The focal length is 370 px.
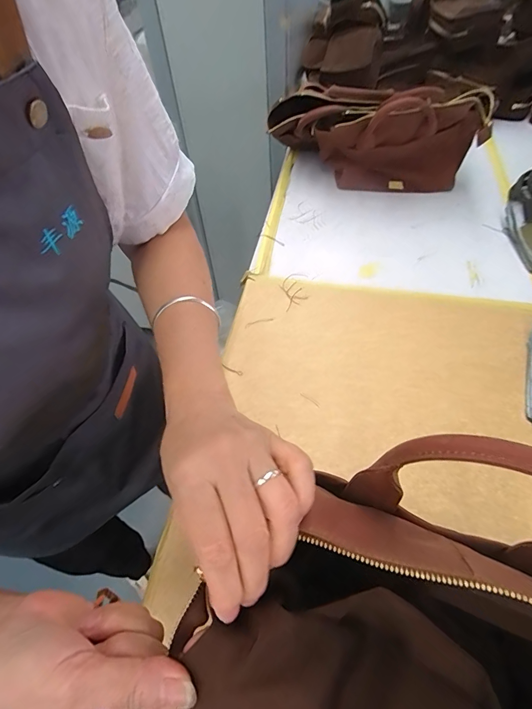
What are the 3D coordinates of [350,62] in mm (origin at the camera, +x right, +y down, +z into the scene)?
(200, -687, 867)

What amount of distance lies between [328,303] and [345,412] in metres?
0.183

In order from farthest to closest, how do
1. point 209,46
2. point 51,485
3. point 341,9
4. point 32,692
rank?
point 341,9 → point 209,46 → point 51,485 → point 32,692

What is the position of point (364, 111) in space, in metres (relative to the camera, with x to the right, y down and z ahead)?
(0.166, -0.409, 0.619)

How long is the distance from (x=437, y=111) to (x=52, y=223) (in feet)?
2.155

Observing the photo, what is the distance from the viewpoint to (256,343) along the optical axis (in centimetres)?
53.6

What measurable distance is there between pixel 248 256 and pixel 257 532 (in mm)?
967

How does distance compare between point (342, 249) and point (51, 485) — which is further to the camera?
point (342, 249)

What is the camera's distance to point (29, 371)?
0.261 meters

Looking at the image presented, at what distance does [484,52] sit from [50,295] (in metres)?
1.043

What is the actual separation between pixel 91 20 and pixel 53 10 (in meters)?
0.023

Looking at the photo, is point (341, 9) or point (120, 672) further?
point (341, 9)

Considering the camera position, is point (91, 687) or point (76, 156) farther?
point (76, 156)

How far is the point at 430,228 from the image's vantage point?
659 millimetres

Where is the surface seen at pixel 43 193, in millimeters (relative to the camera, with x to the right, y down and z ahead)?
(-135, -98, 224)

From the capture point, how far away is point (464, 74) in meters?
0.841

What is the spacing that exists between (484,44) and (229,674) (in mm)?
1157

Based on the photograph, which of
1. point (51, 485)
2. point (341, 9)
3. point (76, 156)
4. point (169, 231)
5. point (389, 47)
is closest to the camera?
point (76, 156)

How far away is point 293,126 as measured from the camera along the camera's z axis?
69.9 centimetres

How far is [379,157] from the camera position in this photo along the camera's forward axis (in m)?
0.707

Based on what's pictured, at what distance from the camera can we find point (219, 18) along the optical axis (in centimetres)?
74.9

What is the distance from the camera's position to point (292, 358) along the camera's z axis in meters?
0.521

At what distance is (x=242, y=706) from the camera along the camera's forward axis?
0.189 meters
